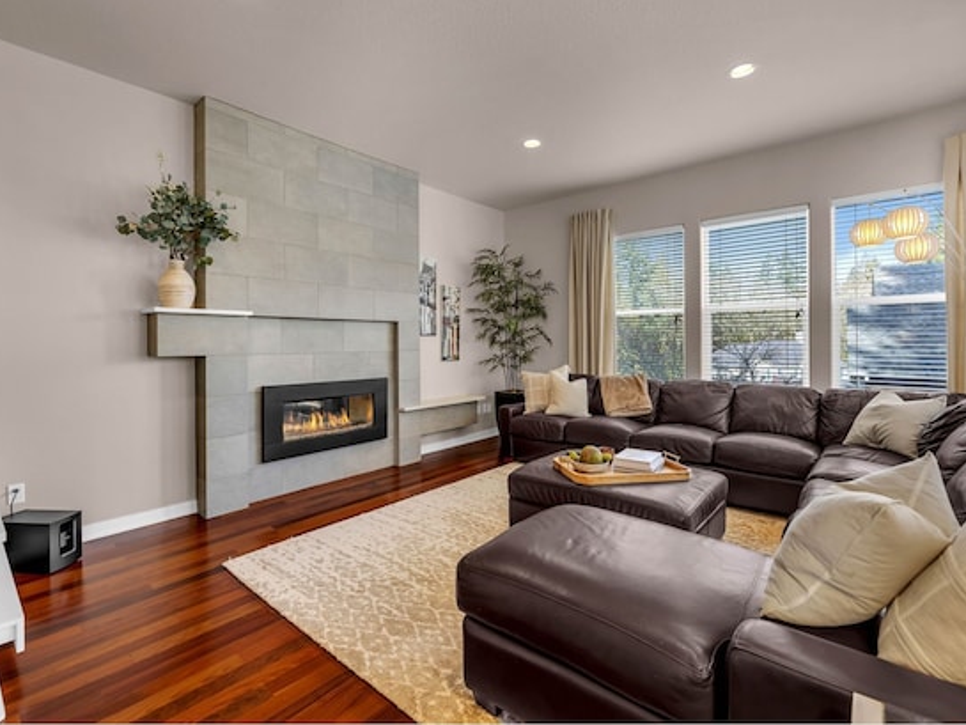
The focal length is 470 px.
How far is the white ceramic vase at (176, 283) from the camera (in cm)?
294.7
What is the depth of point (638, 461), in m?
2.598
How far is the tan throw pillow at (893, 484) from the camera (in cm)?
121.9
